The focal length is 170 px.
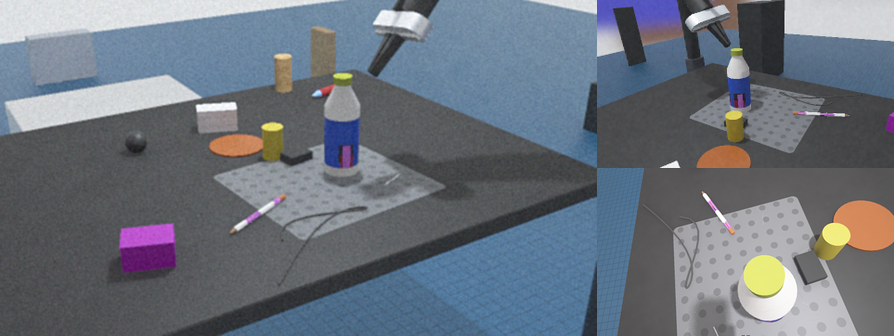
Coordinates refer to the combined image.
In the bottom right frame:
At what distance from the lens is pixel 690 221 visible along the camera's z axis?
0.36 meters

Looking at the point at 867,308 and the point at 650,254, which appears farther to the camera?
the point at 650,254

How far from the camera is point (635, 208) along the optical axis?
142.3 centimetres

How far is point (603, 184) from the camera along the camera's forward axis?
1606 mm

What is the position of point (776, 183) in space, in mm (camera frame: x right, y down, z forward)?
(67, -147, 371)

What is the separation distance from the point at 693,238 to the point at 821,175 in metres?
0.30

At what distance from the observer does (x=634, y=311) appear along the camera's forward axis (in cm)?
30.4

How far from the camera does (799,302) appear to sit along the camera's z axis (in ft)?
0.89

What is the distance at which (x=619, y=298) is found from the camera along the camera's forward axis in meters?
1.12

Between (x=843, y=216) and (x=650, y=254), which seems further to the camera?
(x=650, y=254)

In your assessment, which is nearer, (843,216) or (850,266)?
(850,266)

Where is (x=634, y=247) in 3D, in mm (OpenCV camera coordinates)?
(-231, -8, 359)

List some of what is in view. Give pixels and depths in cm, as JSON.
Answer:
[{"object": "bottle", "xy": [767, 285], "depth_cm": 12.2}, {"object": "coaster", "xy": [866, 225], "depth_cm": 30.0}, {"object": "cylinder", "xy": [831, 240], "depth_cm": 24.2}, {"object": "block", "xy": [810, 267], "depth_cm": 27.2}, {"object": "pencil", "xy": [718, 214], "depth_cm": 35.2}]

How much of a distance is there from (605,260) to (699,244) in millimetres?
1314

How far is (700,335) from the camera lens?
0.27 m

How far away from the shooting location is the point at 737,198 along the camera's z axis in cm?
37.1

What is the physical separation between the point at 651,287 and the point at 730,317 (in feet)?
0.52

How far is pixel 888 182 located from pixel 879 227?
4.30 inches
